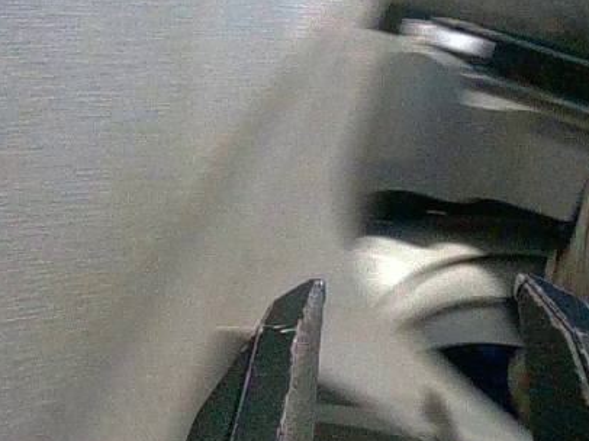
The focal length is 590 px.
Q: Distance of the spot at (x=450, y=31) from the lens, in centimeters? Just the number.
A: 38.0
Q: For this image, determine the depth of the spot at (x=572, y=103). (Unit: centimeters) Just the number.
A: 37.5
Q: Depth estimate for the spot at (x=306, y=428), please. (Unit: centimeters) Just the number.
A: 8.6
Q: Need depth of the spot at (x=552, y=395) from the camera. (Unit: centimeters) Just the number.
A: 8.3
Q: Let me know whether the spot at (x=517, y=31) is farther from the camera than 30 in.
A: no
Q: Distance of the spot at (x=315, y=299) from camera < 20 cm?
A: yes
